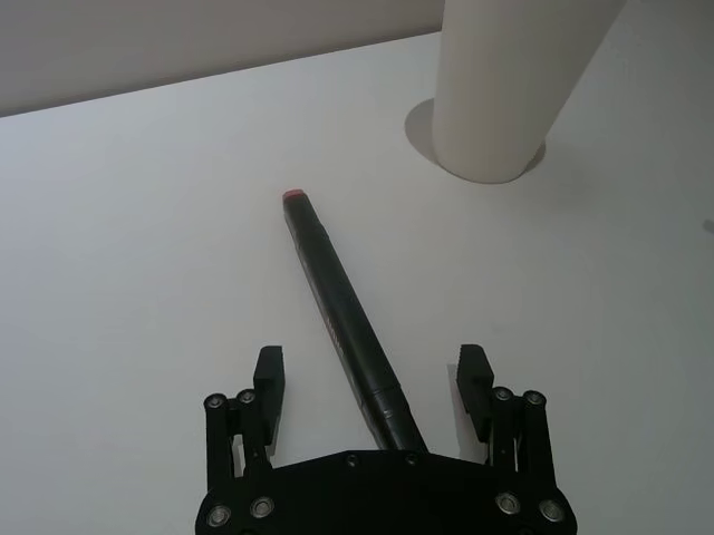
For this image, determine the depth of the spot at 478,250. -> 23 cm.
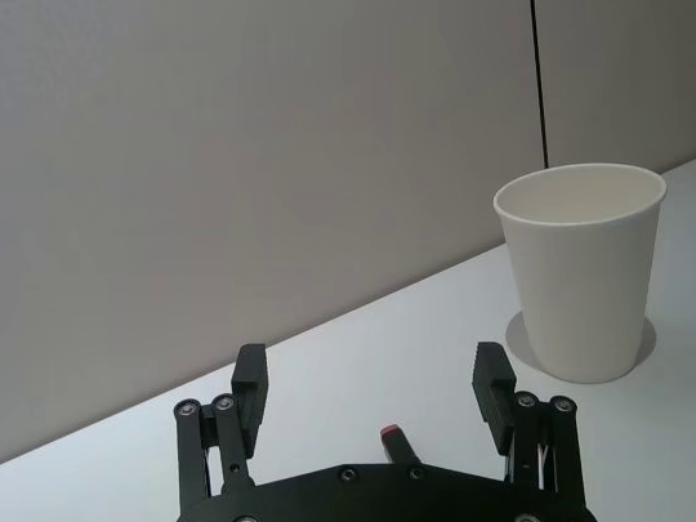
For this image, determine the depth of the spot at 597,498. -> 24 cm.
